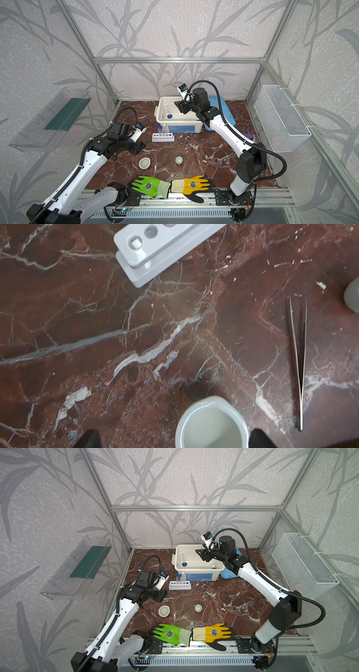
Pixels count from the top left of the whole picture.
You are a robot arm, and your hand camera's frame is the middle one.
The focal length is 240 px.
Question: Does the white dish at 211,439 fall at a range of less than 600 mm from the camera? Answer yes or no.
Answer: Yes.

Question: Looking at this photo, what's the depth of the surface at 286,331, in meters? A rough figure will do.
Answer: Its depth is about 0.27 m.

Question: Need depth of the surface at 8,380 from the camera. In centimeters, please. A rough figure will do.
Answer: Somewhere near 28 cm.

